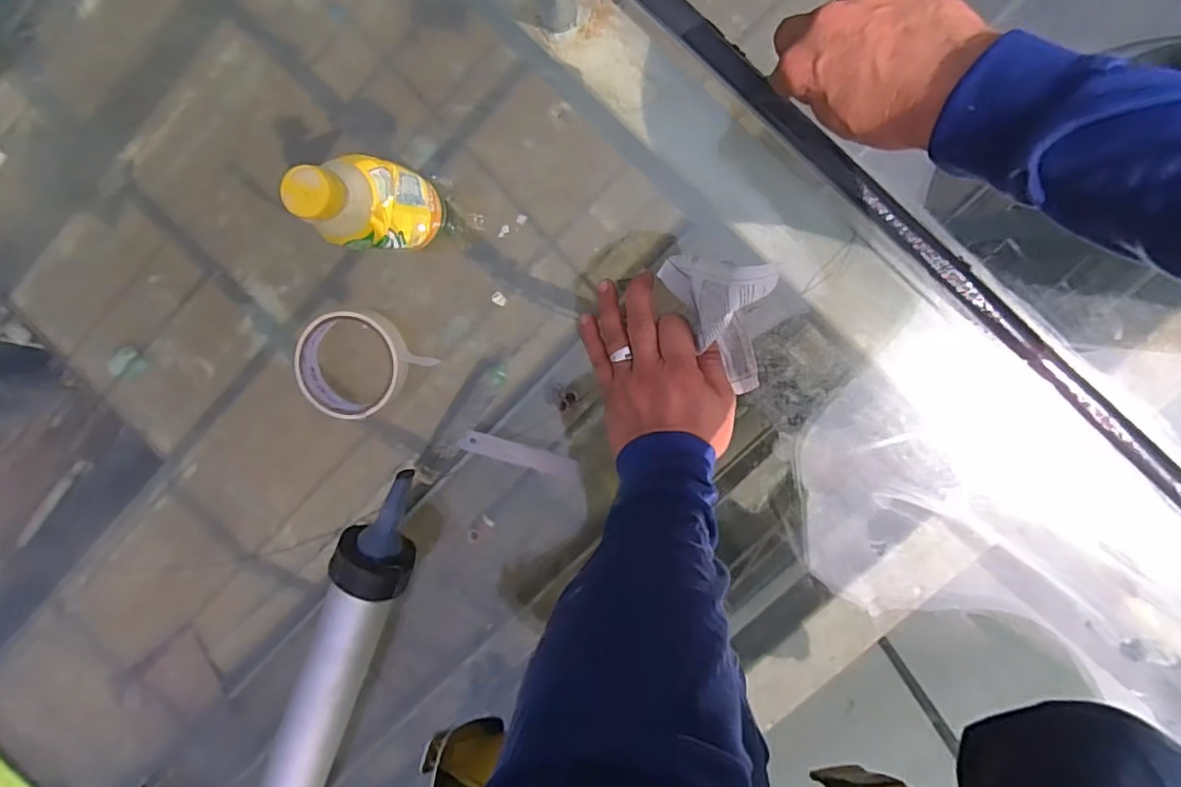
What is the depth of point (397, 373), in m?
0.484
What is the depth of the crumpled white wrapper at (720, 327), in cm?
43.2
